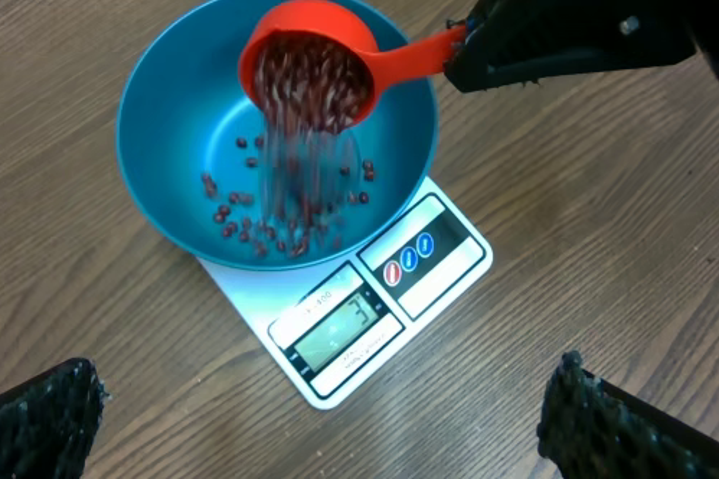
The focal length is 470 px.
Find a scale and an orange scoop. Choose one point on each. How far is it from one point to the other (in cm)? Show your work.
Scale: at (335, 313), depth ~ 29.3 cm
Orange scoop: at (313, 16), depth ~ 19.1 cm
Gap in the image plane ~ 14.2 cm
Depth gap = 29.3 - 19.1 = 10.2 cm
Total distance = sqrt(gap in the image plane**2 + depth gap**2) = sqrt(14.2**2 + 10.2**2) = 17.5 cm
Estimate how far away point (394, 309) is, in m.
0.295
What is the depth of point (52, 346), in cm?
30.8
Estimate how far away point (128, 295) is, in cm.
31.8
